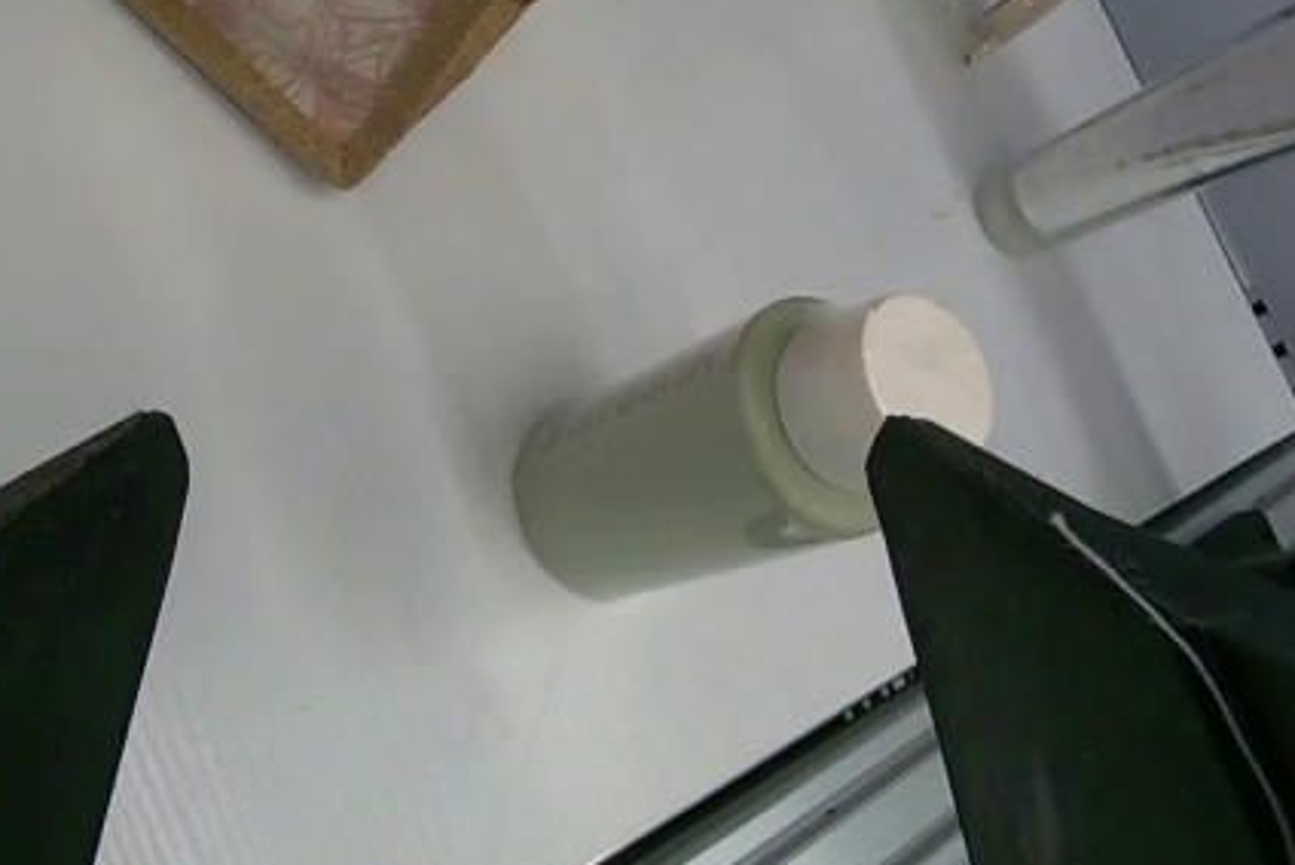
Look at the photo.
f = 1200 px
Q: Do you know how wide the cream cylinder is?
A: Roughly 2.4 inches.
